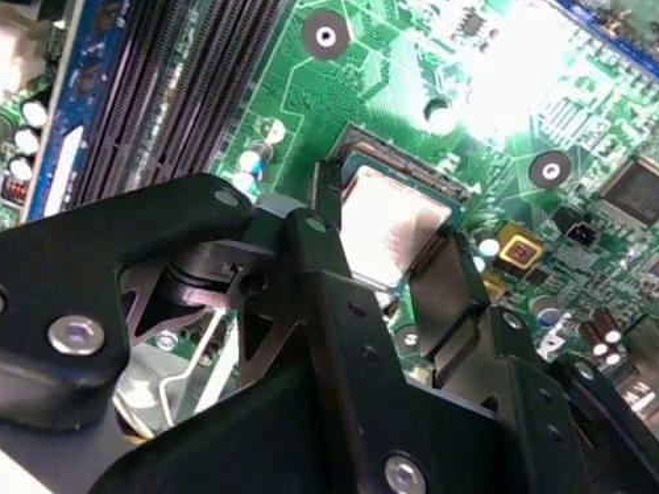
Comparing the spot at (x=650, y=266) with the spot at (x=469, y=281), the object at greater depth is the spot at (x=650, y=266).
Between the spot at (x=519, y=272) and the spot at (x=448, y=484), the one lying at greater depth is the spot at (x=519, y=272).
Relative to the camera, the spot at (x=381, y=8) sits at a depth of 13.2 centimetres.
Looking at the spot at (x=11, y=46) and the spot at (x=515, y=112), what sits nearer the lens is the spot at (x=11, y=46).
